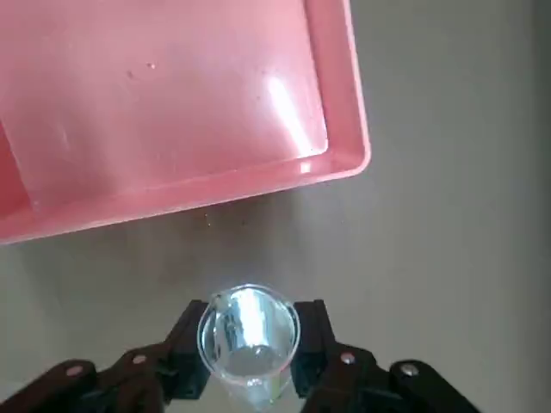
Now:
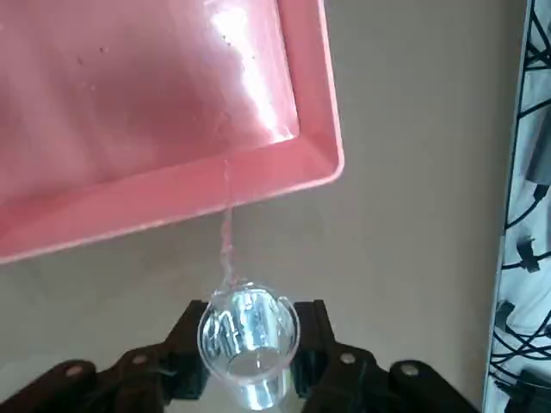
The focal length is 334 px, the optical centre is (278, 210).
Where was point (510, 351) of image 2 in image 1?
out of view
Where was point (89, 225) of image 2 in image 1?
[113, 214]
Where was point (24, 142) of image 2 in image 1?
[71, 147]
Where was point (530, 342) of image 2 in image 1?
out of view
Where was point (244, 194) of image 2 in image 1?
[267, 186]
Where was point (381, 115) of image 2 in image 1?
[411, 134]
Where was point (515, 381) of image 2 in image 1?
out of view
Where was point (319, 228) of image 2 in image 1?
[348, 252]
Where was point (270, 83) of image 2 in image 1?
[300, 99]
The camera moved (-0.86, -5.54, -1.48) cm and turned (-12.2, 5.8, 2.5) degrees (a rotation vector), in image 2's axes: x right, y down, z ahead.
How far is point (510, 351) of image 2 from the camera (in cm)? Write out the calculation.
In image 1: out of view, so can't triangulate
Depth by eye ≈ 51.5 cm
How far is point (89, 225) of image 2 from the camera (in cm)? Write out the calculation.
In image 1: (113, 214)
Lens distortion: small
Corrected for the turn = (113, 214) rotated by (12.2, -5.8, -2.5) degrees = (64, 149)
Parallax in y = 149 - 225 = -76 px
Pixels from centre = 149 - 210 = -61 px
Depth = (focal length * move down - pixels from centre * move ahead) / parallax = (334 * (-5.54) - (-61) * (-1.48)) / (-76) = (-1850.36 - 90.28) / (-76) = -1940.64 / (-76) = 25.5 cm
